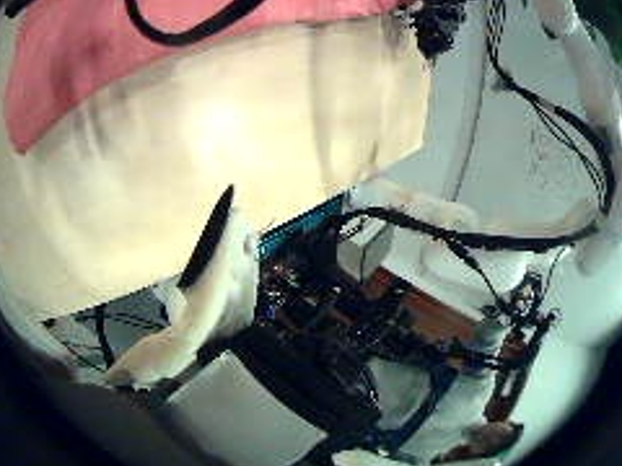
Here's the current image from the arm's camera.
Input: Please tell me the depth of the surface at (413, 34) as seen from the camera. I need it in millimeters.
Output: 292mm.
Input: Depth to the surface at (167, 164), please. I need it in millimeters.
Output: 174mm.
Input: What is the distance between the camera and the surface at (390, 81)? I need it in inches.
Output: 13.0in.
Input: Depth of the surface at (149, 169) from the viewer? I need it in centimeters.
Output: 16.4cm.
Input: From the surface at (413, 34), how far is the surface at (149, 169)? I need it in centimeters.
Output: 64.8cm.
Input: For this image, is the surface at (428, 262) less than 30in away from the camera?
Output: Yes.
